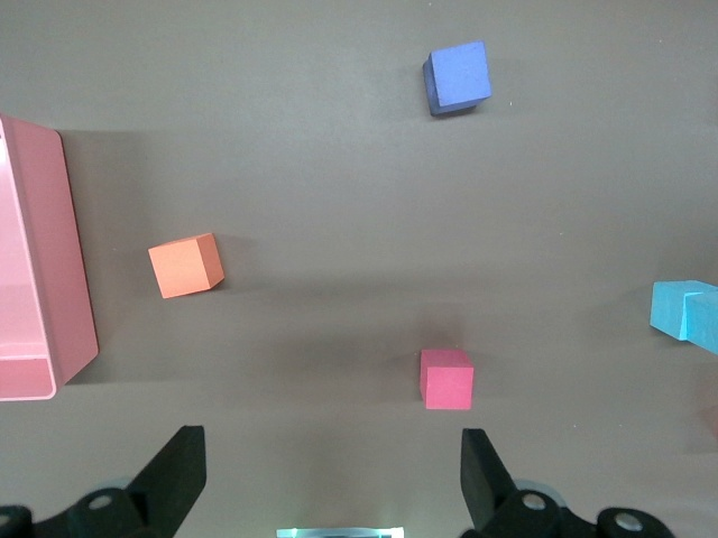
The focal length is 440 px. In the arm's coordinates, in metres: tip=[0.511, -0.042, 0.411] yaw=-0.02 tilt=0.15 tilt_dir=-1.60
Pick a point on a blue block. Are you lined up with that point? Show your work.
Blue block: at (457, 81)
Spot straight below the gripper: (354, 246)
Offset right in the image: about 0.116 m
Offset up in the image: about 0.191 m
Image right, in the arm's axes = (cos(yaw), sin(yaw)) = (cos(-0.02), sin(-0.02)) = (1.000, -0.020)
Image up, in the arm's axes = (-sin(yaw), cos(yaw)) = (0.020, 1.000)
Move = offset right * image right + offset up * image up = 0.116 * (1.000, -0.020) + 0.191 * (0.020, 1.000) = (0.120, 0.189) m
Goal = tip + move = (0.511, -0.042) + (0.120, 0.189) = (0.631, 0.147) m
Distance to move = sqrt(0.120^2 + 0.189^2) = 0.224 m
Lined up (within 0.02 m)? 0.224 >= 0.02, so no
